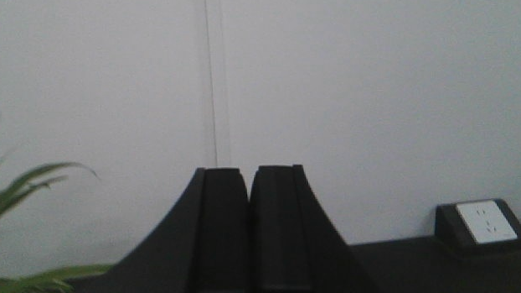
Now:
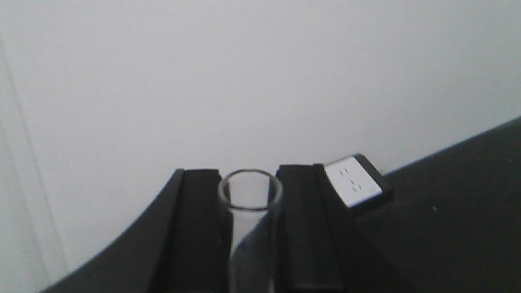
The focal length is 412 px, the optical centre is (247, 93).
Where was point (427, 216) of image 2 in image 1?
out of view
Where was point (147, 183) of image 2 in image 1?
hidden
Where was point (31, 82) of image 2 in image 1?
[237, 92]
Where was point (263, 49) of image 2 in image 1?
[419, 88]
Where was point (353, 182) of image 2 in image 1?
[488, 223]
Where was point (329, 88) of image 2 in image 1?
[479, 132]
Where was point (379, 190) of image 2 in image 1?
[515, 236]
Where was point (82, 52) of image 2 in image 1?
[274, 75]
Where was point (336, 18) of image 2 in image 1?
[497, 69]
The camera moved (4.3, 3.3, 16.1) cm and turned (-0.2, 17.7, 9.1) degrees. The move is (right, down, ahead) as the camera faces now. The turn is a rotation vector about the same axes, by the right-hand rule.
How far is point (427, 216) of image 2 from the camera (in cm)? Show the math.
Same point in image 1: out of view, so can't triangulate
Estimated depth ≈ 72.1 cm
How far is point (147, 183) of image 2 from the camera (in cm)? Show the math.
Same point in image 1: hidden, so can't triangulate
Estimated depth ≈ 65.5 cm
